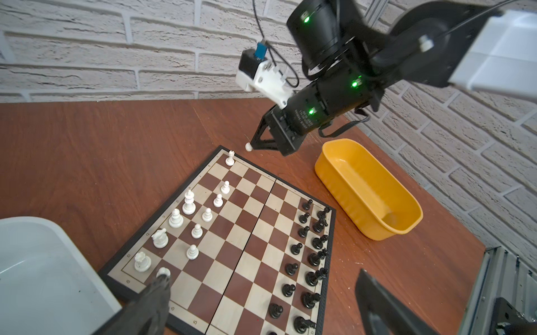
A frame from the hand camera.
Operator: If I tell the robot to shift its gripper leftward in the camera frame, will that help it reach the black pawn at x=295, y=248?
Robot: no
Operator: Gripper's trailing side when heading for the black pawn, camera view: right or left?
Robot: left
